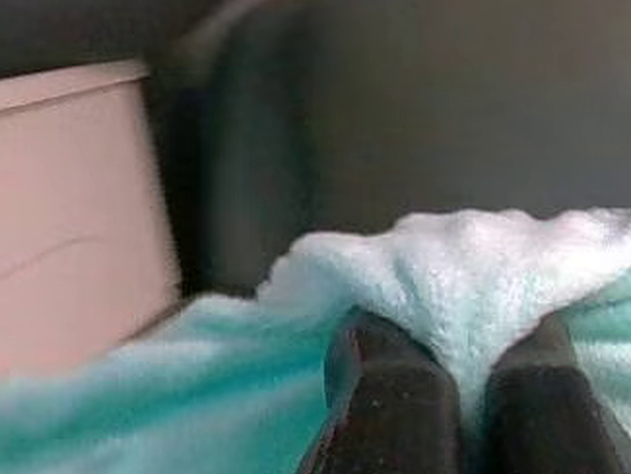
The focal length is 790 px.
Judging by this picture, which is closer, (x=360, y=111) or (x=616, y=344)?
(x=616, y=344)

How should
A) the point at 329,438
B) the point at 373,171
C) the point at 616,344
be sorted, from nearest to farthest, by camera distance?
the point at 329,438
the point at 616,344
the point at 373,171

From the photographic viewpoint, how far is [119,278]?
0.86 meters

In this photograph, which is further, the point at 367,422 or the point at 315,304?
the point at 315,304

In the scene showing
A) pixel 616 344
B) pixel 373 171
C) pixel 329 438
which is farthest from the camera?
pixel 373 171

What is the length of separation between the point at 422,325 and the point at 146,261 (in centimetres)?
84.9

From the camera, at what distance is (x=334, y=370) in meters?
0.08

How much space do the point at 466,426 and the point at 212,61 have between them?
1005 mm

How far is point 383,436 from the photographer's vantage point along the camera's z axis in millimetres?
65

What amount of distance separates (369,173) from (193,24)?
25.7cm

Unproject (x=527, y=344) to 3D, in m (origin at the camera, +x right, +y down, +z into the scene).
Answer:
(0.023, 0.012, 0.081)

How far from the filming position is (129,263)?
2.875 ft

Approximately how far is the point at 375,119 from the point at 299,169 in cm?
13.4

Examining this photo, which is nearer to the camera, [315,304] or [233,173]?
[315,304]

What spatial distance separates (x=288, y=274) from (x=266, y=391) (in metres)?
0.02

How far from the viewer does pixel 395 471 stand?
61 mm

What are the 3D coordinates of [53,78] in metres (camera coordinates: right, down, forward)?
(-0.254, -0.153, 0.787)

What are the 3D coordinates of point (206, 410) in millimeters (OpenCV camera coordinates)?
(-16, 26, 115)

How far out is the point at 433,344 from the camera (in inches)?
3.19

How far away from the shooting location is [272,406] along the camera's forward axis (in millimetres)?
110

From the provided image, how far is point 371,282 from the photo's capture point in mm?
92

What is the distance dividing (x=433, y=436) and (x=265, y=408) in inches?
1.94

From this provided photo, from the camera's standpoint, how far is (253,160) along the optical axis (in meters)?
0.96
